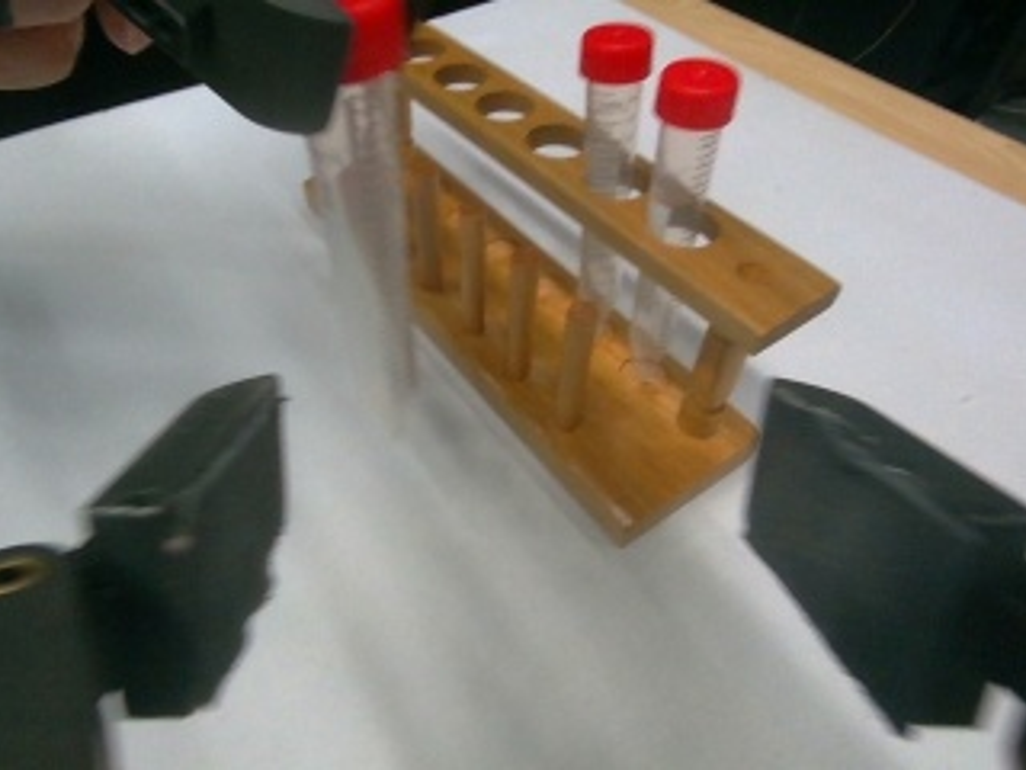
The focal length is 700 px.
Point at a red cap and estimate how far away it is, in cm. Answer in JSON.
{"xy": [697, 91], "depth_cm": 17.9}
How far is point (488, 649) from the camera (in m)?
0.218
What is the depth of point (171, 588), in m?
0.065
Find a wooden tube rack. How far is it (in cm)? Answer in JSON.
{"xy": [639, 441], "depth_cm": 24.9}
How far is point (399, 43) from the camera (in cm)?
10.9
